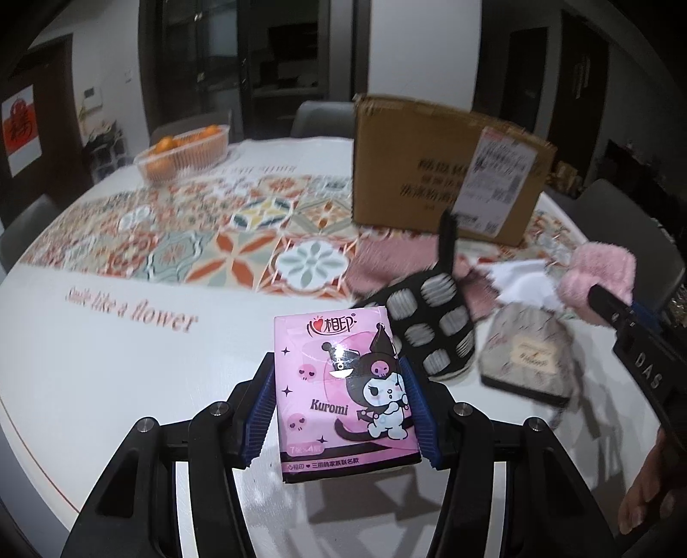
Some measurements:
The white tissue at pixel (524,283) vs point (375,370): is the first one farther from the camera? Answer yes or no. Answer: yes
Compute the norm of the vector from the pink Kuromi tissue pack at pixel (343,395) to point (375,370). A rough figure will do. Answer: distance from the pink Kuromi tissue pack at pixel (343,395) to point (375,370) is roughly 16 mm
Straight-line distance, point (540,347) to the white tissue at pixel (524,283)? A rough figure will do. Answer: Measured in 3D, the distance from point (540,347) to the white tissue at pixel (524,283) is 86 mm.
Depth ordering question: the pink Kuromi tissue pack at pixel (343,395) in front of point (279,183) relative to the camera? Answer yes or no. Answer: yes
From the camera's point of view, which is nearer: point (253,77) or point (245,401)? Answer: Checking point (253,77) against point (245,401), the one with less depth is point (245,401).
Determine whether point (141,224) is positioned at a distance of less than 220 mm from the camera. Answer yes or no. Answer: no
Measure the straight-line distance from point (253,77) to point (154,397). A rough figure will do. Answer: The Euclidean distance from point (253,77) to point (154,397) measures 4094 mm.
